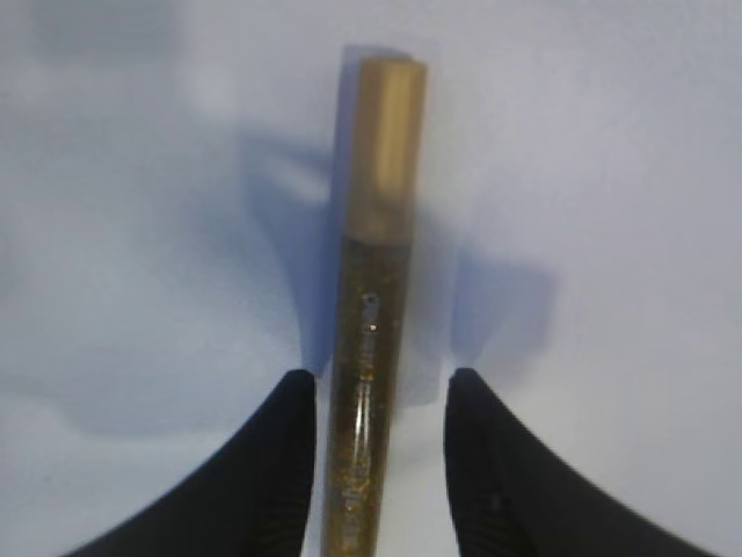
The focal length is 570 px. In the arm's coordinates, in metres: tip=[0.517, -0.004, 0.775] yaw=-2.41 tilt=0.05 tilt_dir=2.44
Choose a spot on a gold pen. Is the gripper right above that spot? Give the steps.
Gold pen: at (377, 237)
Spot straight below the gripper: (382, 410)
Offset right in the image ≈ -0.001 m
Offset up in the image ≈ 0.039 m
Image right, in the arm's axes = (cos(yaw), sin(yaw)) = (cos(-2.41), sin(-2.41)) = (-0.744, -0.668)
Image up, in the arm's axes = (-sin(yaw), cos(yaw)) = (0.668, -0.744)
Move = offset right * image right + offset up * image up = -0.001 * (-0.744, -0.668) + 0.039 * (0.668, -0.744) = (0.027, -0.028) m
New position = tip + move = (0.517, -0.004) + (0.027, -0.028) = (0.544, -0.032) m
Distance to move = sqrt(0.027^2 + (-0.028)^2) = 0.039 m
Lined up (within 0.02 m)? 0.039 >= 0.02, so no
